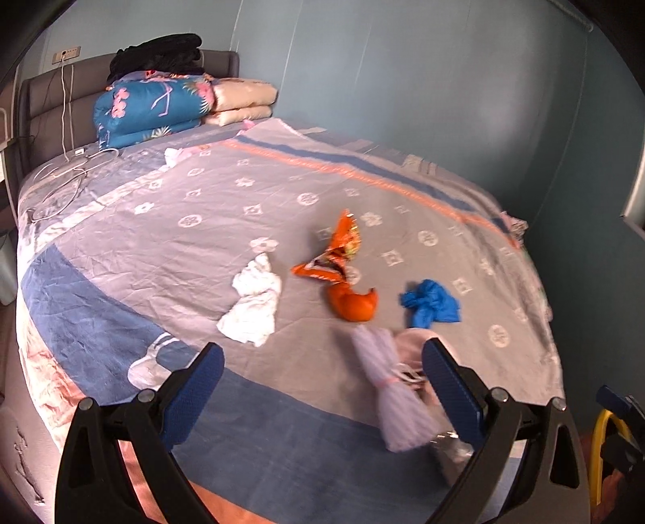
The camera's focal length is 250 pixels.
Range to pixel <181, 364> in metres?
0.222m
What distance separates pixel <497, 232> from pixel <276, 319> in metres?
0.658m
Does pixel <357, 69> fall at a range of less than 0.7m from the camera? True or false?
False
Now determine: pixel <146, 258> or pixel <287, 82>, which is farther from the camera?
Pixel <287, 82>
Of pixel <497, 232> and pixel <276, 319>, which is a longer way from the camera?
Pixel <497, 232>
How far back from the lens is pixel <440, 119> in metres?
1.212m
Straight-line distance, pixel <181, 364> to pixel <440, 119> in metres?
1.705m
